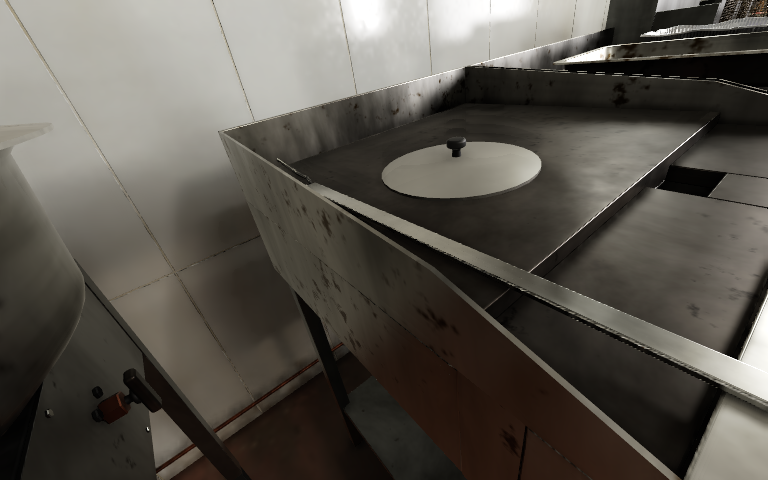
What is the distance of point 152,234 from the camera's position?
0.80 metres

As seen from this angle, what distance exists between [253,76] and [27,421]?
78.8 centimetres

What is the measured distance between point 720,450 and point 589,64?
34.98 inches

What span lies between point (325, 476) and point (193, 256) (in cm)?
78.4

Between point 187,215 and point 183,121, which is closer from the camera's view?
point 183,121

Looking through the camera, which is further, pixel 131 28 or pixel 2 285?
pixel 131 28

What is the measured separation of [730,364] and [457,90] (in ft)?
2.72

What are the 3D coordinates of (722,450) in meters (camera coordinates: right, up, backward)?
(0.151, -0.094, -0.142)

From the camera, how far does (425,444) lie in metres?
0.83

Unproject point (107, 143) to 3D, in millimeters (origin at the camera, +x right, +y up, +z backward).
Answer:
(-598, 209, -691)

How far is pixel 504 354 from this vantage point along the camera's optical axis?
18.6cm

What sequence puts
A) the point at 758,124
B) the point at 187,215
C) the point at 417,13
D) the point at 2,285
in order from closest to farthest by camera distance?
the point at 2,285 → the point at 758,124 → the point at 187,215 → the point at 417,13

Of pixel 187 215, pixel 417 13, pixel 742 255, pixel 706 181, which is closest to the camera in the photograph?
pixel 742 255

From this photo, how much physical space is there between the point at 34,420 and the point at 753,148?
34.07 inches

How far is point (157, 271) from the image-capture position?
0.83 m

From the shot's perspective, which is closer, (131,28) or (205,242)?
(131,28)

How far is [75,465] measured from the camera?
0.30 meters

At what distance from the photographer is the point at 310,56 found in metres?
0.89

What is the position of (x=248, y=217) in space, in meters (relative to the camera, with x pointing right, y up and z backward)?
(-0.395, 0.066, -0.930)

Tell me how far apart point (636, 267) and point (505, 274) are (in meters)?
0.12

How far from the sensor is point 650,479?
5.59 inches

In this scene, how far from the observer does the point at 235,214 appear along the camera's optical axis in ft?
2.97

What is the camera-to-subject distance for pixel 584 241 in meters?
0.31
